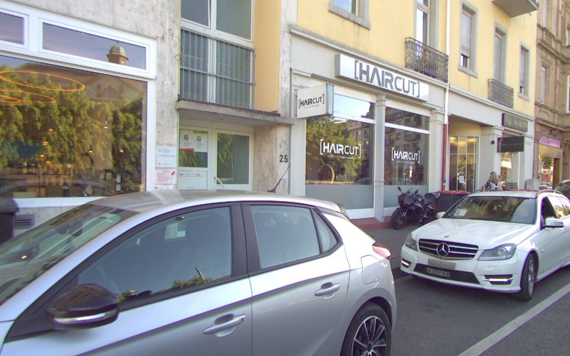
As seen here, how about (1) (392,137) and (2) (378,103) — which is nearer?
(2) (378,103)

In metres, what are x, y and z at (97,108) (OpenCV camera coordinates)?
(-4.78, -1.71, 9.55)

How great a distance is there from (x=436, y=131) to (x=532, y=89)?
30.0 ft

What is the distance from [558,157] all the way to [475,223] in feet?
66.5

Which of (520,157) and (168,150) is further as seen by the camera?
(520,157)

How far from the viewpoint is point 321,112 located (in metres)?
7.39

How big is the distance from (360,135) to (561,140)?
55.9ft

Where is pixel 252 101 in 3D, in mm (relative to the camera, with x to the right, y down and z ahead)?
(-741, -1677, 8343)

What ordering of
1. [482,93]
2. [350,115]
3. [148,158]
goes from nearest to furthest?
1. [148,158]
2. [350,115]
3. [482,93]

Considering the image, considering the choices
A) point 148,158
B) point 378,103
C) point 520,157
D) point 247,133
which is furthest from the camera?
point 520,157

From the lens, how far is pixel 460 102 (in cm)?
1278

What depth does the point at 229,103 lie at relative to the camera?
310 inches

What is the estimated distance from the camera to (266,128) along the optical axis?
801 cm

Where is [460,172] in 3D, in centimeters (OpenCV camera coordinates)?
(840, -26, 1732)

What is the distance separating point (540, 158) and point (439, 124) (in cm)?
992

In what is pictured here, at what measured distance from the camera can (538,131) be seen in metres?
17.8

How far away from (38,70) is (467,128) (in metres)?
14.7

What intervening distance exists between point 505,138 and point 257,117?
1220cm

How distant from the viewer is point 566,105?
67.9ft

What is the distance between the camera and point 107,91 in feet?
28.8

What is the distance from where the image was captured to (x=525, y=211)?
247 inches

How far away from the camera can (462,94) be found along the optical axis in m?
12.8
